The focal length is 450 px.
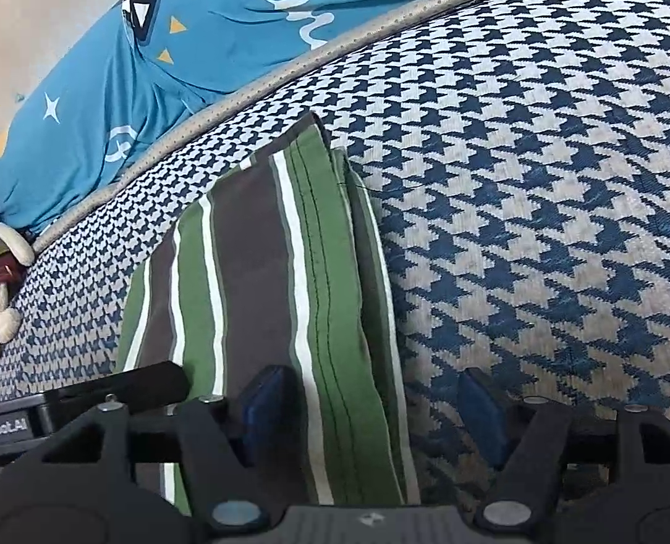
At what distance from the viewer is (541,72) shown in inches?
8.81

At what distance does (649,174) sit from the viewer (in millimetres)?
159

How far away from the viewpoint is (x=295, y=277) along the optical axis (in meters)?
0.192

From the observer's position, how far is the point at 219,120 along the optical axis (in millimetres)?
438

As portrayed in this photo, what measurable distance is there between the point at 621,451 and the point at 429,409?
0.110 meters

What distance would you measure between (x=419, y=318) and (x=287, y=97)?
0.259 metres

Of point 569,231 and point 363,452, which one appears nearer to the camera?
point 363,452

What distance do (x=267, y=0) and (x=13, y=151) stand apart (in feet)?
1.582

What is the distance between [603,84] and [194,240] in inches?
9.27

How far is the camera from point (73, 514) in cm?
5.0

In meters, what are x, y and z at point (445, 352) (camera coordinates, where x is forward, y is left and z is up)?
(0.181, -0.045, -0.033)

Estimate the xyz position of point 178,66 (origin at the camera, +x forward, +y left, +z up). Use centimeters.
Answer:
(43.2, 16.9, 21.5)

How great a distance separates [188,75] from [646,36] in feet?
1.374

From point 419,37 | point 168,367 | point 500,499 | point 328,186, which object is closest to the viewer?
point 500,499

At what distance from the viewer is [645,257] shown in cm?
14.4

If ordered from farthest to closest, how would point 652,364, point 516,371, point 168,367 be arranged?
point 168,367 > point 516,371 > point 652,364

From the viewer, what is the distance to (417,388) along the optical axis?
0.180 meters

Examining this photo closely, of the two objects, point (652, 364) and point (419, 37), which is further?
point (419, 37)

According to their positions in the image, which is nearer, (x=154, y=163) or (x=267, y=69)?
(x=267, y=69)

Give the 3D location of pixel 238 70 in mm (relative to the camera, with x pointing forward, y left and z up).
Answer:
(424, 100, 201)

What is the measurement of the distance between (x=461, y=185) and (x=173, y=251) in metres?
0.163

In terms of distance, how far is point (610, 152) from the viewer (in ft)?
0.574

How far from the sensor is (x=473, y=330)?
0.586 feet
